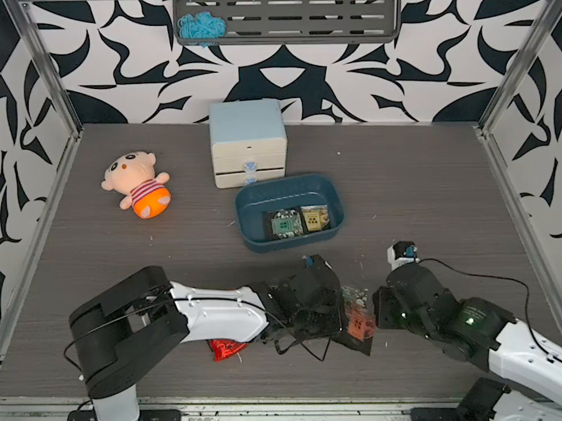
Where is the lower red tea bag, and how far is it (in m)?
(221, 349), 0.826 m
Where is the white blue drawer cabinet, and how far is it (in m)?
(249, 137), 0.986 m
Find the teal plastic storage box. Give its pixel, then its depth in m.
(298, 208), 1.042 m
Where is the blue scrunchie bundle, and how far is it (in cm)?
(205, 24), 92.5 cm
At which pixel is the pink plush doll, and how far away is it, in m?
(134, 175), 1.020 m
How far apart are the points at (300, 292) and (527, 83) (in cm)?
84.4
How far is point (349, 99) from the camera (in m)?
1.21
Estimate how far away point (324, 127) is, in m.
1.26
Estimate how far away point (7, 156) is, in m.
0.95
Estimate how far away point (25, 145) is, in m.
1.03
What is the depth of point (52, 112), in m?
1.17
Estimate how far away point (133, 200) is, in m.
1.00
